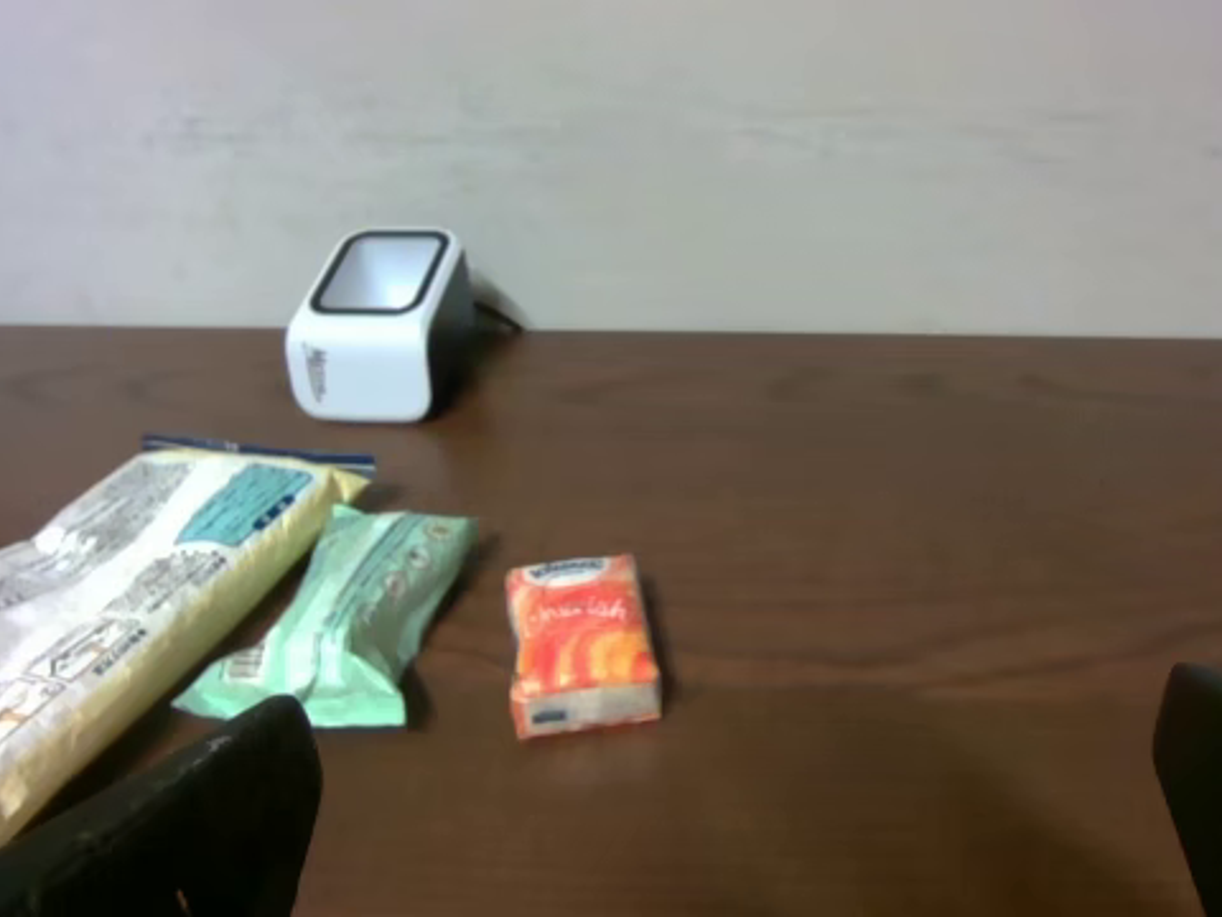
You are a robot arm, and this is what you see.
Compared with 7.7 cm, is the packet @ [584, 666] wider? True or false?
false

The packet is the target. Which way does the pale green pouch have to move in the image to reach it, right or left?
right

